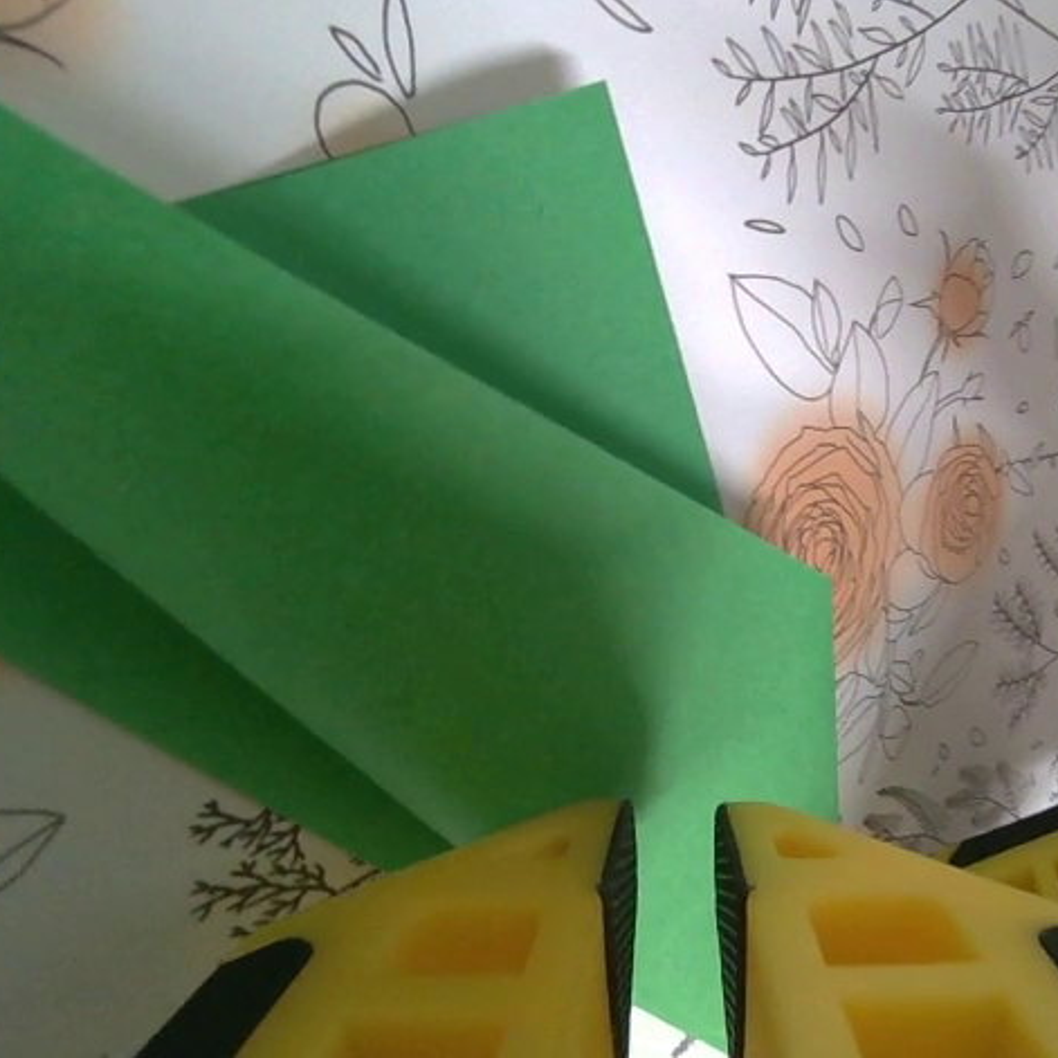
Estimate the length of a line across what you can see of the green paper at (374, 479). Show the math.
True span: about 3.3 cm
Endpoints: (250, 680), (446, 365)
Apparent span = sqrt((446 - 250)^2 + (680 - 365)^2) = 371 px
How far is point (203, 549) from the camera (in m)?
0.072
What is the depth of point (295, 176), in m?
0.077
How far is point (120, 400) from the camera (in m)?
0.067
